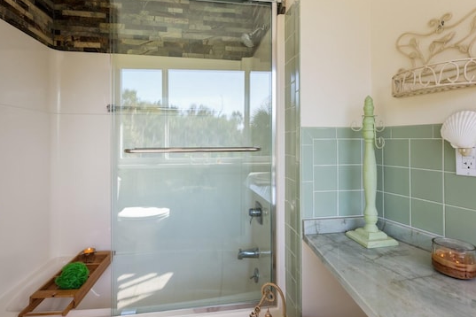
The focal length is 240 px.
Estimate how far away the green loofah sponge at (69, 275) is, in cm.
159.3
